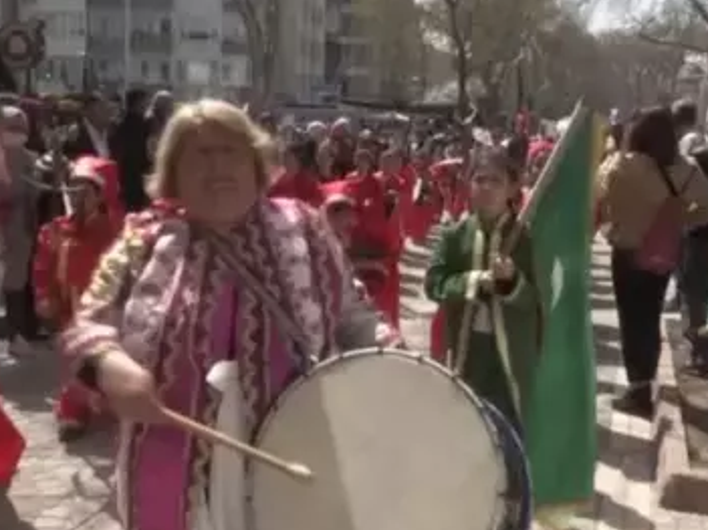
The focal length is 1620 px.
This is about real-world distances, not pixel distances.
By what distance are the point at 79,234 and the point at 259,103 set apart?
8786 millimetres

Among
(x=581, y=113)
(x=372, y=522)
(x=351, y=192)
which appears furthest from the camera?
(x=351, y=192)

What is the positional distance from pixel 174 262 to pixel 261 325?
236 millimetres

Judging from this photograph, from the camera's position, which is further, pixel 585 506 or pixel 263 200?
pixel 585 506

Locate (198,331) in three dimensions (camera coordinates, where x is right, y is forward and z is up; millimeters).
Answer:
(-340, 3563, -146)

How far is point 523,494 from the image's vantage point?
3577mm

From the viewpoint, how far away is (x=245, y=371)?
11.8 feet

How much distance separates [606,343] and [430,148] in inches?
752

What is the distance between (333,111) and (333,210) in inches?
1924

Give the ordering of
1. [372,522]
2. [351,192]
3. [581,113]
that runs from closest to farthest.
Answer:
[372,522], [581,113], [351,192]

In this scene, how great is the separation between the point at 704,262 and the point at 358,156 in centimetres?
277

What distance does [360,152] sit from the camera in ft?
38.8

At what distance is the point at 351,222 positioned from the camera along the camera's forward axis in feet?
27.2

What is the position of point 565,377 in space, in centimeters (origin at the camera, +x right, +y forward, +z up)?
(84, 638, -45)

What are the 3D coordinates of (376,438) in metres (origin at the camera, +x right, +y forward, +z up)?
(0.05, 3.52, -0.38)

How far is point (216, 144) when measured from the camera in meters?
3.60

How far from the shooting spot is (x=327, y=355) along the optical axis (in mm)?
3708

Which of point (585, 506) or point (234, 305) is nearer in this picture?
point (234, 305)

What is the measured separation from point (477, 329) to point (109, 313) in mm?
2724

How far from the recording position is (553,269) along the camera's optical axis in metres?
6.30

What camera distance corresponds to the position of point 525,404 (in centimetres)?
628

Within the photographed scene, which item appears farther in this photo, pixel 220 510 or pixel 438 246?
pixel 438 246

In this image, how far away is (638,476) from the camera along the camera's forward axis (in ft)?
25.2
